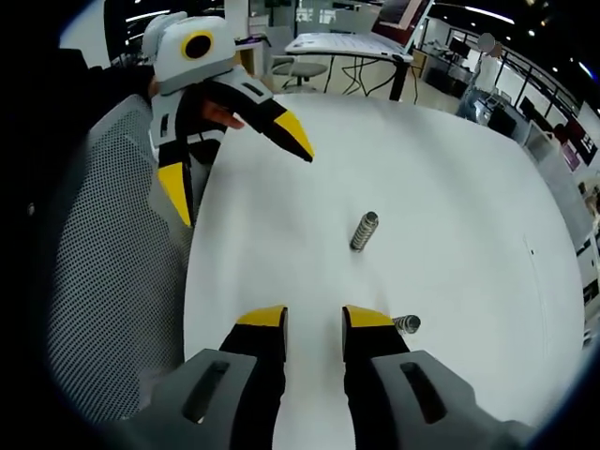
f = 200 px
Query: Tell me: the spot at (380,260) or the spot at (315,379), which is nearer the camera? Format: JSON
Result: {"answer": "spot at (315,379)"}
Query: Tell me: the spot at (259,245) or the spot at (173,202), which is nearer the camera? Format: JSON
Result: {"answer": "spot at (173,202)"}
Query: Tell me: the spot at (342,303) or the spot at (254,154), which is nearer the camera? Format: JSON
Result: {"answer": "spot at (342,303)"}
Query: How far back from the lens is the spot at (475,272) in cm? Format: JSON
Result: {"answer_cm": 18.9}
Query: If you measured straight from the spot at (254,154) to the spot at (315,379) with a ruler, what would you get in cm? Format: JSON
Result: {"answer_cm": 30.4}
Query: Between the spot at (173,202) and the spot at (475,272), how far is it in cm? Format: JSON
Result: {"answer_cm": 33.6}
